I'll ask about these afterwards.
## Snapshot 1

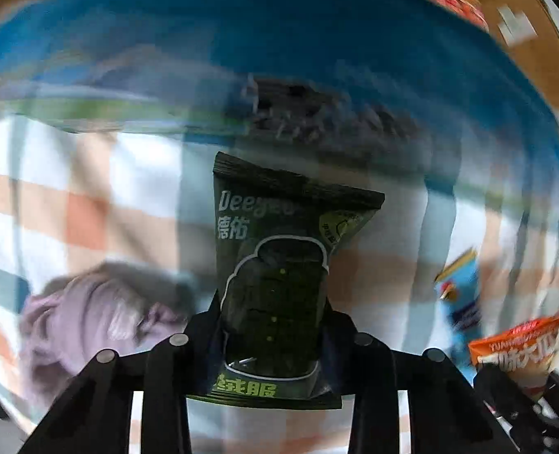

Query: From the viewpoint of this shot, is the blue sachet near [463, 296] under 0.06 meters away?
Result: No
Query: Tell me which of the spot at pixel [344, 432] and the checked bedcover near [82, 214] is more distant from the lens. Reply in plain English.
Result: My answer is the spot at pixel [344, 432].
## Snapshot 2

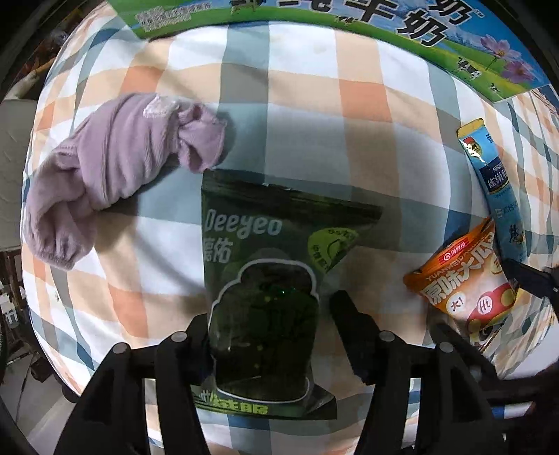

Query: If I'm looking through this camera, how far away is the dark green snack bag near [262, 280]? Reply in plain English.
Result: 0.071 meters.
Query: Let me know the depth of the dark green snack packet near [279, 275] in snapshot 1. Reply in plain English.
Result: I'd estimate 0.089 meters.
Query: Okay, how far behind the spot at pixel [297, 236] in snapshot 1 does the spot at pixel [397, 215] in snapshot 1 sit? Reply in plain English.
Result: The spot at pixel [397, 215] in snapshot 1 is 0.032 meters farther back.
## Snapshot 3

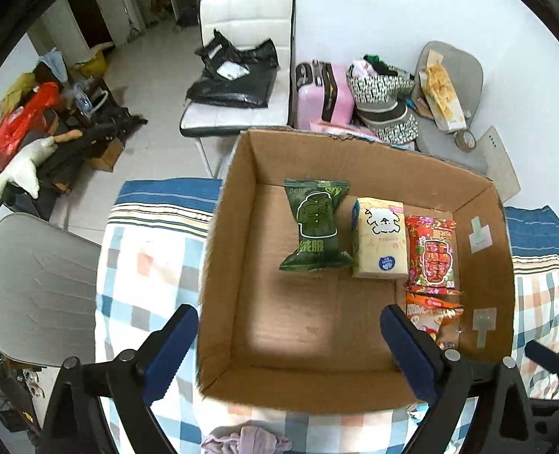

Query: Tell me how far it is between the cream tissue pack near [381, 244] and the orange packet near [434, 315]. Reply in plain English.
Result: 0.108 meters or so.
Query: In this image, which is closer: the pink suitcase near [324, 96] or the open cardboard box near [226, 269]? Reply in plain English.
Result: The open cardboard box is closest.
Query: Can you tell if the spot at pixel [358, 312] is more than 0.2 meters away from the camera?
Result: Yes
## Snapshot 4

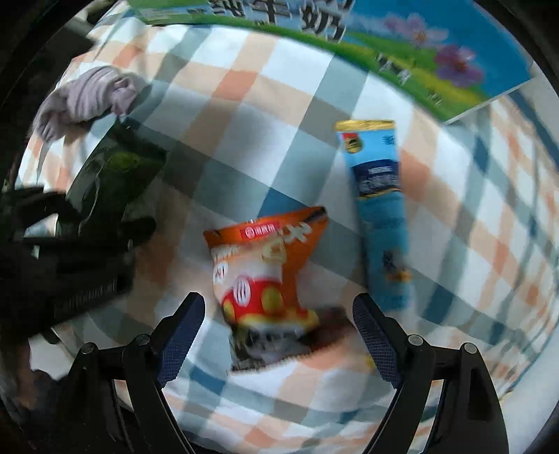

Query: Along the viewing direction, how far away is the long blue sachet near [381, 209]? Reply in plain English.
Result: Around 0.115 meters.
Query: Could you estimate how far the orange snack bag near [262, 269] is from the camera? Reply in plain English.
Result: Maybe 0.119 meters.
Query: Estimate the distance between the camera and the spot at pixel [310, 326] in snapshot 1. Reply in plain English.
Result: Around 0.086 meters.
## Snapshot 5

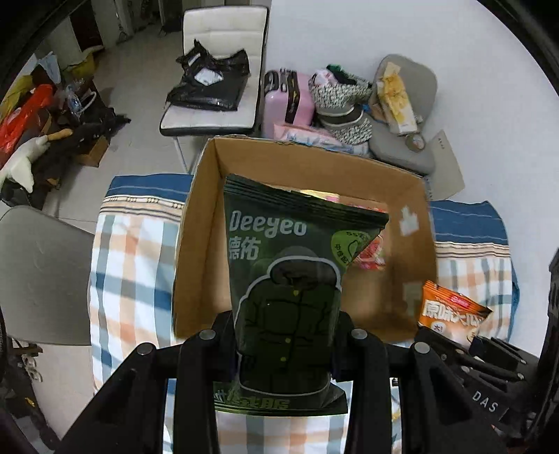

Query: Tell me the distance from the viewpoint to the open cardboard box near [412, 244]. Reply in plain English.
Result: Close to 0.306 meters.
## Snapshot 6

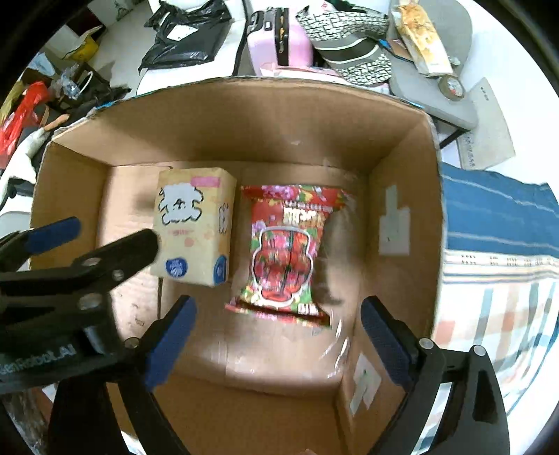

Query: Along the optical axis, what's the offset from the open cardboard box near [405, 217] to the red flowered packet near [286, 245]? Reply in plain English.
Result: The red flowered packet near [286, 245] is farther by 0.040 meters.
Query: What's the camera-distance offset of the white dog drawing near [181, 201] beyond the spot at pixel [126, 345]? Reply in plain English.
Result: 0.096 meters more distance.
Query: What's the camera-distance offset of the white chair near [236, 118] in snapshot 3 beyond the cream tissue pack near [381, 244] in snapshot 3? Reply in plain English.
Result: Depth difference is 0.544 meters.
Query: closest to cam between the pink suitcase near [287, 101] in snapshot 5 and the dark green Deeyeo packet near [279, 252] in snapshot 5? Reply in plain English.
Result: That would be the dark green Deeyeo packet.
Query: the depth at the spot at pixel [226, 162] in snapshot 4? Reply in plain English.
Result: Looks like 0.117 meters.
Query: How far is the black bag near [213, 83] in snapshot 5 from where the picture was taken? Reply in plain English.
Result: 0.742 meters from the camera.
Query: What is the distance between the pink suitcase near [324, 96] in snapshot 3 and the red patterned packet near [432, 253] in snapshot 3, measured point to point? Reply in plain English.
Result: 0.749 meters or so.
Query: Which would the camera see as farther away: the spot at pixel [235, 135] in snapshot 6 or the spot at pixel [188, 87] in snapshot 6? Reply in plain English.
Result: The spot at pixel [235, 135] in snapshot 6 is deeper.
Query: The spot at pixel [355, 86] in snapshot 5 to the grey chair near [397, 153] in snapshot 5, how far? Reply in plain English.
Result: Somewhere around 0.368 meters.
